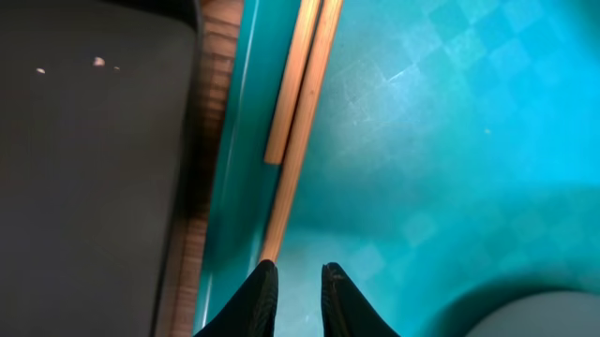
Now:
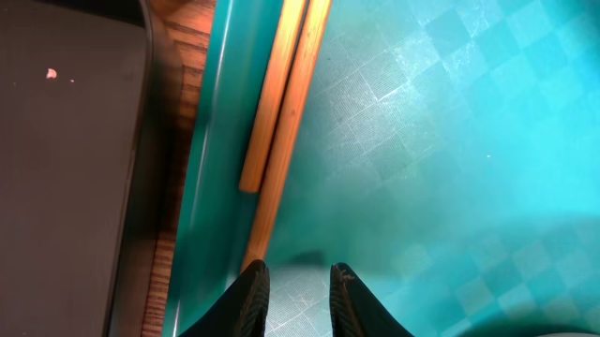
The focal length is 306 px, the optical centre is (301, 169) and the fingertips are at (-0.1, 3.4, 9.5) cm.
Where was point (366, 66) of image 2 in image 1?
[376, 51]
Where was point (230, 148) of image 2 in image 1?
[256, 124]
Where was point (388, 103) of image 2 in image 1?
[396, 84]
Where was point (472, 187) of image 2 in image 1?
[472, 160]
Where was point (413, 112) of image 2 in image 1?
[419, 92]
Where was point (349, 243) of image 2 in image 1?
[360, 213]
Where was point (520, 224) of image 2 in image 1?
[517, 194]
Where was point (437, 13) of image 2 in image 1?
[439, 4]
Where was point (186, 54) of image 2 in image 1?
[215, 43]
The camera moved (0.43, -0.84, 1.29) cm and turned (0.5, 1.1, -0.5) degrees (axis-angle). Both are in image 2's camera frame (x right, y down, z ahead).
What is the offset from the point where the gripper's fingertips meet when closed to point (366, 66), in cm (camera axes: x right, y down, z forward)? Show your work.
In image 1: (376, 51)
Lens distortion: small, but the parallax is too slight for a reliable depth
Estimated depth ~ 10.2 cm
Right of the camera = (x - centre x) * depth / focal length = (366 - 301) * 10.2 / 306 = 2.2 cm
Down from the camera = (y - centre y) * depth / focal length = (66 - 169) * 10.2 / 306 = -3.4 cm
Offset = (right, down, depth) - fingertips = (2.2, -3.4, 10.2) - (-0.1, 3.4, 9.5) = (2.3, -6.8, 0.7) cm
Between the fingers? no
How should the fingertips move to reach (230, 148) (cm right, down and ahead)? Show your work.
In image 1: (256, 124)
Lens distortion: small
With the camera's turn undone = (256, 124) rotated by (-0.5, -1.1, 0.5) degrees = (250, 126)
Parallax in y = 126 - 148 = -22 px
Pixels from centre = 126 - 169 = -43 px
Depth = (focal length * move down - pixels from centre * move ahead) / parallax = (306 * (-0.84) - (-43) * 1.29) / (-22) = (-257.04 - (-55.47)) / (-22) = -201.57 / (-22) = 9.2 cm
Right of the camera = (x - centre x) * depth / focal length = (230 - 301) * 9.2 / 306 = -2.1 cm
Down from the camera = (y - centre y) * depth / focal length = (148 - 169) * 9.2 / 306 = -0.6 cm
Offset = (right, down, depth) - fingertips = (-2.1, -0.6, 9.2) - (-0.1, 3.4, 9.5) = (-2.0, -4.0, -0.3) cm
Between the fingers? no
